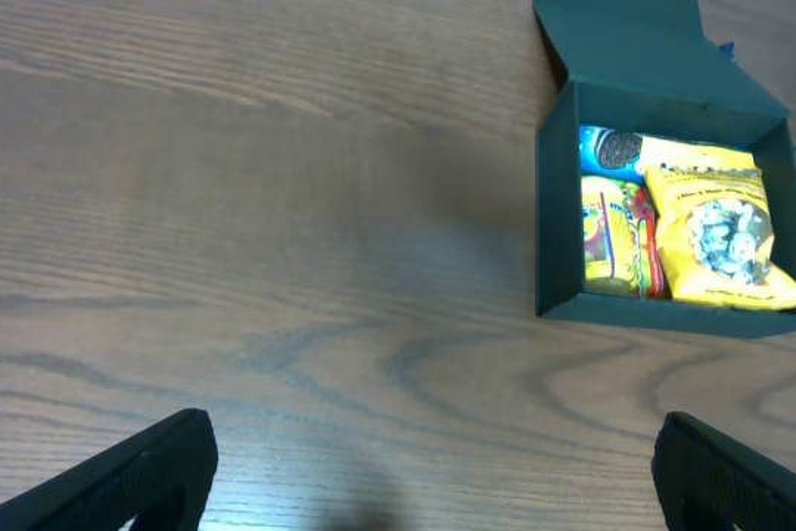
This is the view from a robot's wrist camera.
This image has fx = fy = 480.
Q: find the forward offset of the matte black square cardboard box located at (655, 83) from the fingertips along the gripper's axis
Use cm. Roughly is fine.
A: 37 centimeters
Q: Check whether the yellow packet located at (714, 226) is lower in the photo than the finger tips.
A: no
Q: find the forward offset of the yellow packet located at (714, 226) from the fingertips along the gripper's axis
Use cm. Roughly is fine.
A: 29 centimeters
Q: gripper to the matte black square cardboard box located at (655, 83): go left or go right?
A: right
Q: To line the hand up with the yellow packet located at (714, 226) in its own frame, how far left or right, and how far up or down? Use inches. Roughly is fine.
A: right 9 inches, down 3 inches
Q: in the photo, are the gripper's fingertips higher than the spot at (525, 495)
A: yes
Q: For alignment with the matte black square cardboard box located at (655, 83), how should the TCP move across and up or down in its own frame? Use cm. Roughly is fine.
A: right 19 centimeters, up 3 centimeters
